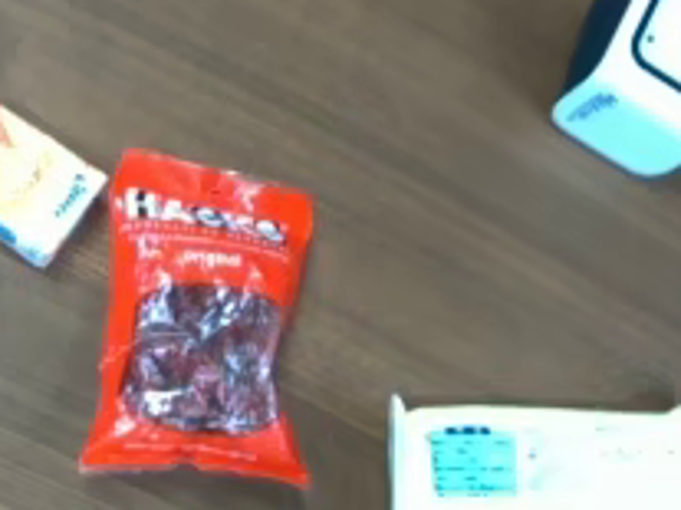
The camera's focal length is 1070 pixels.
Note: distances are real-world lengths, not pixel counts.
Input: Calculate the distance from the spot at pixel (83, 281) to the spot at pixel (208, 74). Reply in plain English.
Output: Close to 143 millimeters.
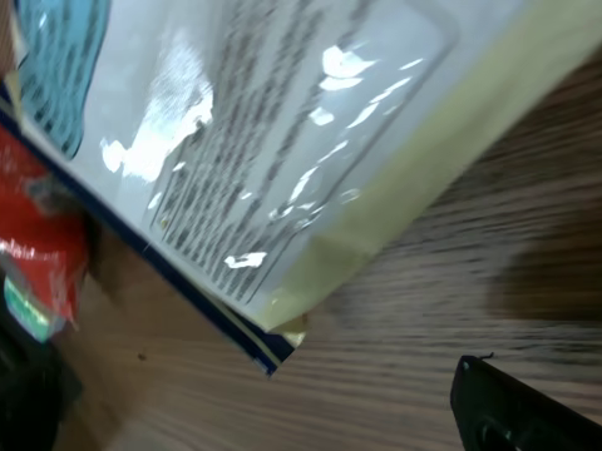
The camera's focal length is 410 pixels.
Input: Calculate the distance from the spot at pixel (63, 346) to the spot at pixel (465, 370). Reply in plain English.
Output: Close to 475 millimeters.
